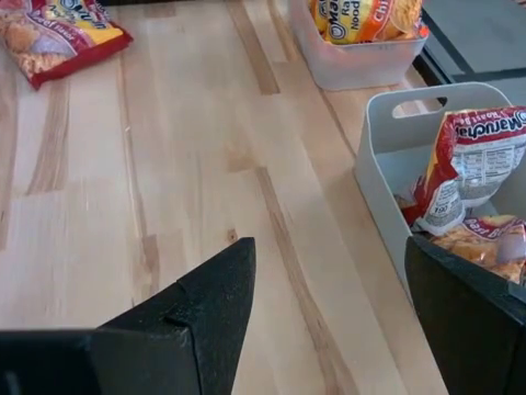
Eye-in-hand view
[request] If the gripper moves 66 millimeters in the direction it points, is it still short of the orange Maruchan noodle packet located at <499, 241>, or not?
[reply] Yes.
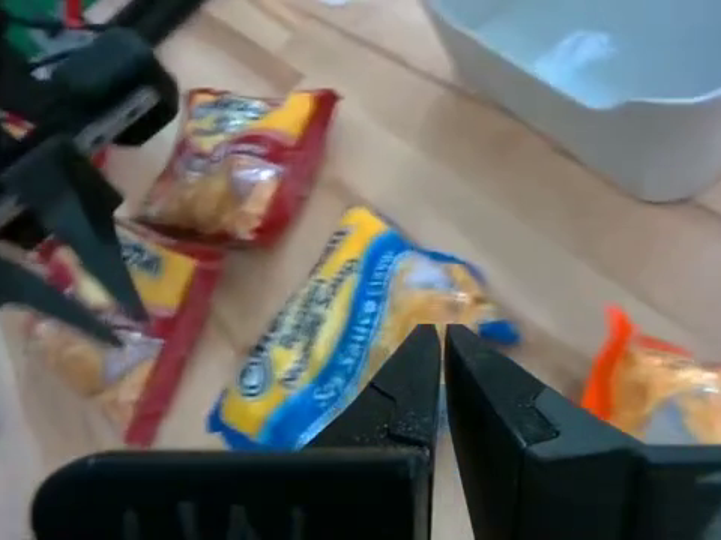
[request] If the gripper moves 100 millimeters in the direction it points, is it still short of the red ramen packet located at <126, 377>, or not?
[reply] Yes.
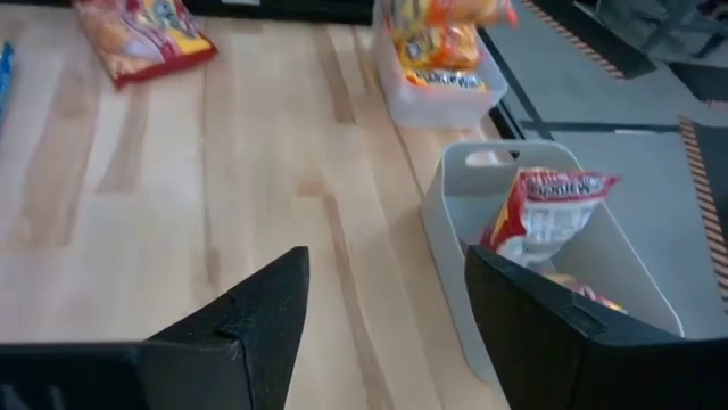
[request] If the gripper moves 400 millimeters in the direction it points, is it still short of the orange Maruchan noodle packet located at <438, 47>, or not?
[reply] No.
